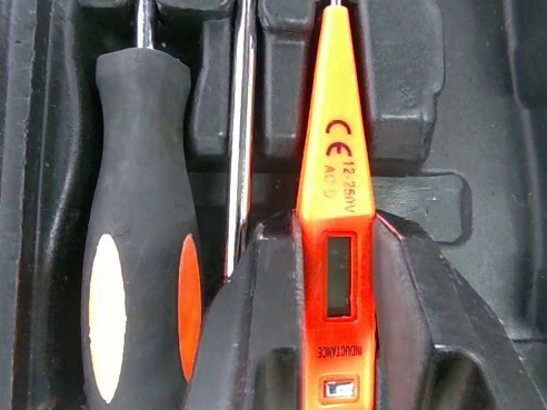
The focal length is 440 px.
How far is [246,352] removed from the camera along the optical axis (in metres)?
0.059

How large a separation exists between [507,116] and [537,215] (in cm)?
2.8

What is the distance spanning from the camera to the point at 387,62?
9.7cm

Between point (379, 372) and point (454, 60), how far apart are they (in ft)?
0.275

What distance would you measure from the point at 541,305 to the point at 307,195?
0.233ft

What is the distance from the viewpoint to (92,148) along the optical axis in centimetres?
9.3

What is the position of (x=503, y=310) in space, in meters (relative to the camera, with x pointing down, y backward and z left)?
(0.028, -0.112, -0.061)

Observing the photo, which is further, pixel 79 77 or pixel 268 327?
pixel 79 77

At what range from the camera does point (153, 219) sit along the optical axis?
88 millimetres

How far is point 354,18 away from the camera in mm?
100

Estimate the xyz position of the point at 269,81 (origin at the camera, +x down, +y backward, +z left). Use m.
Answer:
(-0.027, -0.098, 0.001)

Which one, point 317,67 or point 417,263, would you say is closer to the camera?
point 417,263

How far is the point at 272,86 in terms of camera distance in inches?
3.84

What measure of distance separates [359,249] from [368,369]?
2.6 cm

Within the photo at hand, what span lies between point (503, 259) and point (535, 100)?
1.72 inches

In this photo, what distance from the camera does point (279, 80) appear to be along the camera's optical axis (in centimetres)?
9.8

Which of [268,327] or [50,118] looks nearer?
[268,327]

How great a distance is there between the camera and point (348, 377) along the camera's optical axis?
9.3cm

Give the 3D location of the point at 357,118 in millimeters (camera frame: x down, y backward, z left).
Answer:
(-19, -95, -18)

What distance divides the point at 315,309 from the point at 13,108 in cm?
7.0

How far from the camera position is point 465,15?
118 mm
